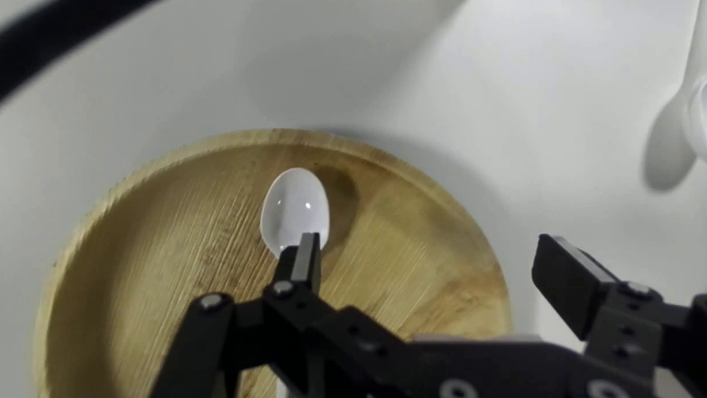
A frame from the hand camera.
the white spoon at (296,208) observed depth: 211 mm
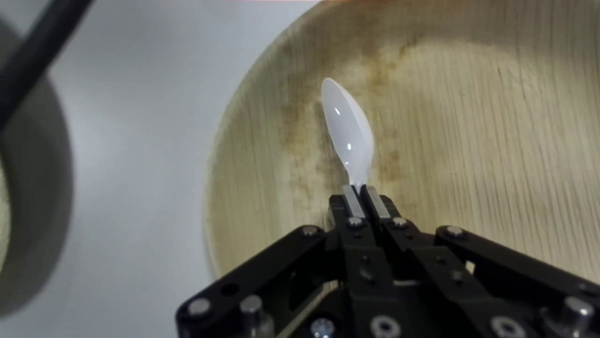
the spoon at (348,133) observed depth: 172 mm
